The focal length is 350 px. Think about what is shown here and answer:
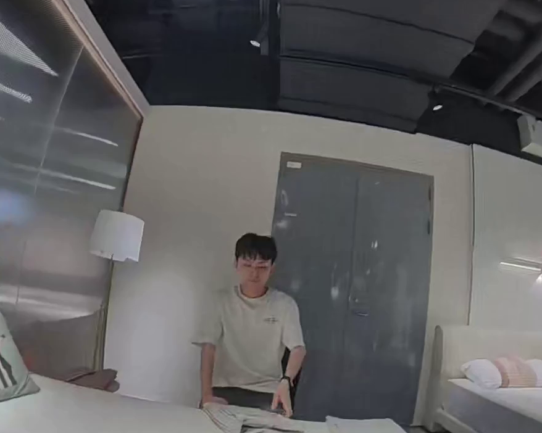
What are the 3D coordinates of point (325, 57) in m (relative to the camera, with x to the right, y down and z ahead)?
(0.379, -1.205, 2.471)

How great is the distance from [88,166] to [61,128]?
451mm

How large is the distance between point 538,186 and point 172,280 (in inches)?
149.75

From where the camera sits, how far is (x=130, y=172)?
310.5cm

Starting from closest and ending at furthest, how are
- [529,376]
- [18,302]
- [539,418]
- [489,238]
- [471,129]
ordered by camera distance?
1. [539,418]
2. [18,302]
3. [529,376]
4. [489,238]
5. [471,129]

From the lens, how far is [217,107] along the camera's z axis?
3278 millimetres

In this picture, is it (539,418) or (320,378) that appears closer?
(539,418)

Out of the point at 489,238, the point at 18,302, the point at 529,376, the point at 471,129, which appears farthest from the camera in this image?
the point at 471,129

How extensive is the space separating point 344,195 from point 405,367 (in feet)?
5.241

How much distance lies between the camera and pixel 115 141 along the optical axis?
2841 mm

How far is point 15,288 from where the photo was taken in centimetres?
163.3

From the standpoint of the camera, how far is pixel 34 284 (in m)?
1.817

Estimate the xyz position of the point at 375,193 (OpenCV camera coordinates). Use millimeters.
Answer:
(925, -221, 3058)

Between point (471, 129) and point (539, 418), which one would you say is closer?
point (539, 418)

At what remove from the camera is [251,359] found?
5.019 ft

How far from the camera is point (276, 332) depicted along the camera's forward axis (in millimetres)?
1563

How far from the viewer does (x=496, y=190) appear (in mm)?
3055

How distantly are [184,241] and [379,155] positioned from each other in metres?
1.908

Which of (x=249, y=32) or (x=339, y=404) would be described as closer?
(x=339, y=404)

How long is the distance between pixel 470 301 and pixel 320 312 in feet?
4.597

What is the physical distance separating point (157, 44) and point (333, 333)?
3.480 m

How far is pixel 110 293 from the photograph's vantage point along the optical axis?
277.0cm

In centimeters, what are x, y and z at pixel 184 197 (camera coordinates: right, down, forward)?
(-75.4, -17.9, 303.2)
